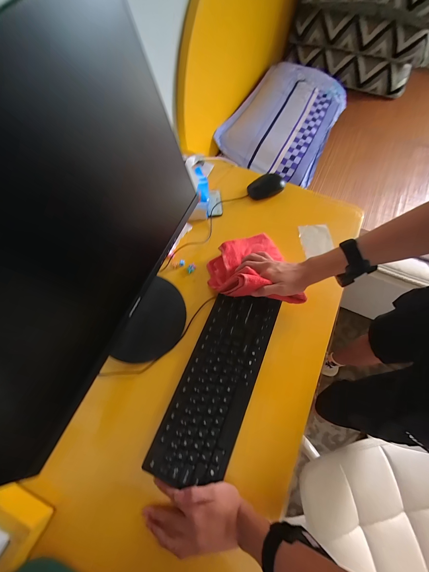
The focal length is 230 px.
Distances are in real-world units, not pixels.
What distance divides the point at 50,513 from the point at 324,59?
1782mm

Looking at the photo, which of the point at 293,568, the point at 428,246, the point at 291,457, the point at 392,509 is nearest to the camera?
the point at 293,568

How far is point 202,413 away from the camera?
409mm

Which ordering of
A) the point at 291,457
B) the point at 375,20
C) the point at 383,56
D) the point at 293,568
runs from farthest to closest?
the point at 383,56
the point at 375,20
the point at 291,457
the point at 293,568

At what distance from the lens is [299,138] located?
2.916ft

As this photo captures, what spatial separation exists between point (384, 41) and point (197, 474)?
5.102 feet

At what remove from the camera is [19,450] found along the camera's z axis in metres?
0.418

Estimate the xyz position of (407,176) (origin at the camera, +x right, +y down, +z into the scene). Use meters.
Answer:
(0.864, -0.490, 1.009)

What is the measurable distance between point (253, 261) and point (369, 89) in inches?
50.86

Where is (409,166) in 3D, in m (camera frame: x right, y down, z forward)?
(0.861, -0.526, 0.995)

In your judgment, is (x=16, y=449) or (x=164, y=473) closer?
(x=164, y=473)

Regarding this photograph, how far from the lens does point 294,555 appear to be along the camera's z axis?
10.03 inches

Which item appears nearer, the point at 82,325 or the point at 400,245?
the point at 400,245

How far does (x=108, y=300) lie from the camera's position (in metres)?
0.618

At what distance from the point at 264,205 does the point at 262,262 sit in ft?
0.853

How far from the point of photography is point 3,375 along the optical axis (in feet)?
1.605

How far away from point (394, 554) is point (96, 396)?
80.3 centimetres

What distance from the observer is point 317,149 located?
0.909 m

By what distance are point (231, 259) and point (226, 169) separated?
1.027 ft

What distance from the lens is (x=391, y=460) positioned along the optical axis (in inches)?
23.76

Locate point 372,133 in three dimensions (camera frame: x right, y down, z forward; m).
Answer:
(0.733, -0.705, 1.045)

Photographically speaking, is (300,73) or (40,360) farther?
(300,73)

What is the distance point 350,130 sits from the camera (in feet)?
3.188
